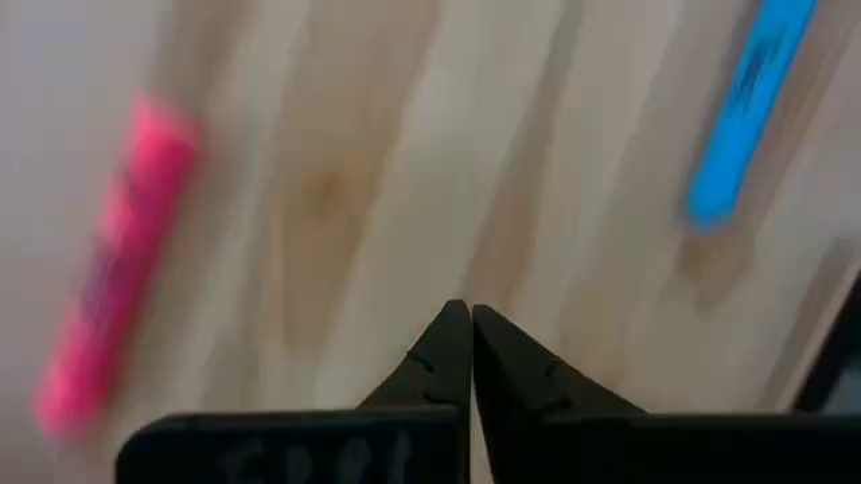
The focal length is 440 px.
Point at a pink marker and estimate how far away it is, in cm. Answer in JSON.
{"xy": [78, 382], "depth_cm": 15.6}
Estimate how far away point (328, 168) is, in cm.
16.5
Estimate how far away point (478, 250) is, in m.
0.18
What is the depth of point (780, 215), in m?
0.20
